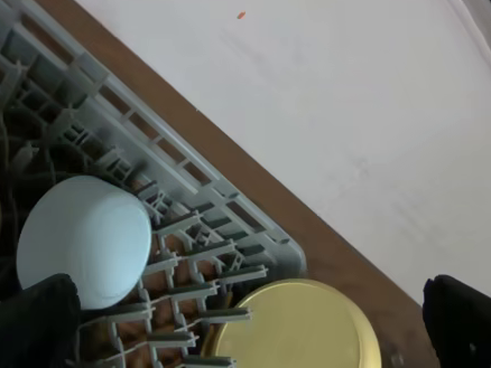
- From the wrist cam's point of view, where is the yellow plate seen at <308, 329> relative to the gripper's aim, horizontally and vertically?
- The offset is 6.4 centimeters to the right and 24.9 centimeters down.
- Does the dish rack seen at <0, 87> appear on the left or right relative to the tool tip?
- That's left.
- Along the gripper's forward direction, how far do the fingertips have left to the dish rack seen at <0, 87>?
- 27.6 centimeters from the fingertips.
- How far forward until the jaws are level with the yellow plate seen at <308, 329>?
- Something like 19.7 centimeters.
